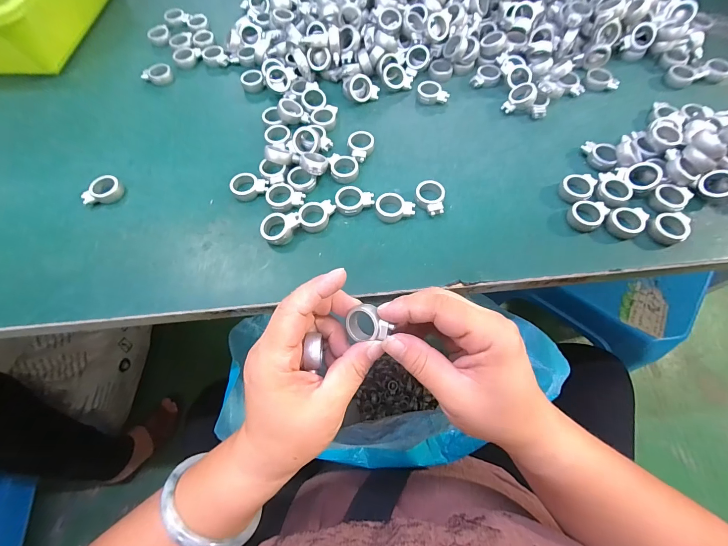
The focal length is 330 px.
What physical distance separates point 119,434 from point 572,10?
3.891 feet

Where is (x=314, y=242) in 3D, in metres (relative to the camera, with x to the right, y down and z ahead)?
(-0.042, -0.027, 0.284)

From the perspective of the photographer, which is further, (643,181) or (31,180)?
(31,180)

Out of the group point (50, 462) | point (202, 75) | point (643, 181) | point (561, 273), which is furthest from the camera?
point (50, 462)

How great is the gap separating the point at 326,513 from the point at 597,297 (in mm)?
492

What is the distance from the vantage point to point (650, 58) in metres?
0.367

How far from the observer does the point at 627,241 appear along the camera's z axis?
0.274 metres

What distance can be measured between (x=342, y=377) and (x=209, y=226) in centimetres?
18.7

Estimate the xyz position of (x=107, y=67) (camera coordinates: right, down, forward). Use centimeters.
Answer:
(-30.6, -24.5, 39.2)

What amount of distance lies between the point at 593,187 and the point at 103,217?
1.439ft

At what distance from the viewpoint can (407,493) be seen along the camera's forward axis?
0.893 feet

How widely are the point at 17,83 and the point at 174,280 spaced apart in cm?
34.5

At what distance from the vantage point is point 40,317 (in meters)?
0.258

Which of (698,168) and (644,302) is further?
(644,302)

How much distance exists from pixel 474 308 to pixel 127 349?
3.056 ft

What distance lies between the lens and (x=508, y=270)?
265 mm

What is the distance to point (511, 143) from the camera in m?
0.326

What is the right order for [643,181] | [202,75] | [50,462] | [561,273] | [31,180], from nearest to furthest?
[561,273]
[643,181]
[31,180]
[202,75]
[50,462]

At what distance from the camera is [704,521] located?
21.1cm

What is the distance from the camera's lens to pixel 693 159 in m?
0.277

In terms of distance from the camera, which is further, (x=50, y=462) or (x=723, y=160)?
(x=50, y=462)

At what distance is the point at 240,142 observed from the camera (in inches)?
13.24

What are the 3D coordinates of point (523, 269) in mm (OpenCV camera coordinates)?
(129, -3, 264)
